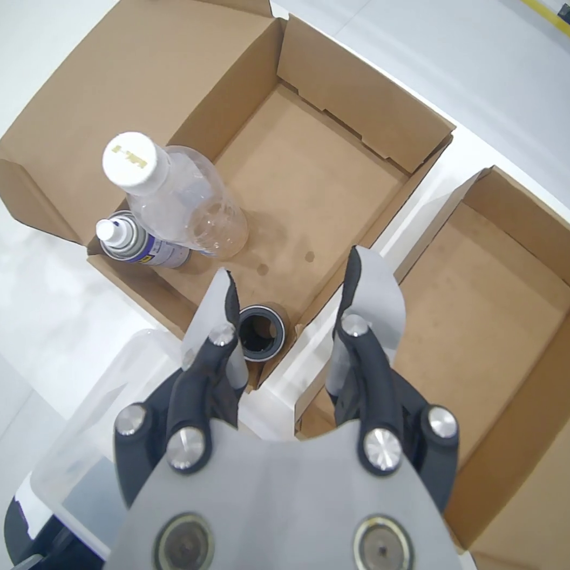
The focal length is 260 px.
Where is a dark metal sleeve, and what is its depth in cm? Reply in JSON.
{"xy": [262, 334], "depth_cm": 28.0}
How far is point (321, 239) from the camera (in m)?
0.302
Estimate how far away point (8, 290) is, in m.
0.314
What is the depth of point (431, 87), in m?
1.124
